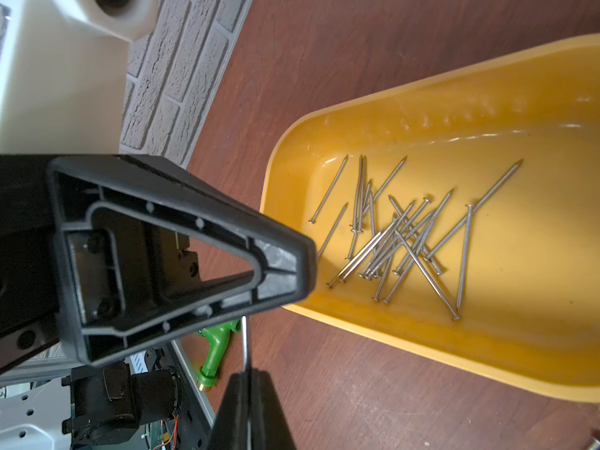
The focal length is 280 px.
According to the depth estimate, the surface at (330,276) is 0.289 m from the camera.
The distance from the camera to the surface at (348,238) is 0.285 m.
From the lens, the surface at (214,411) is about 0.347 m away.
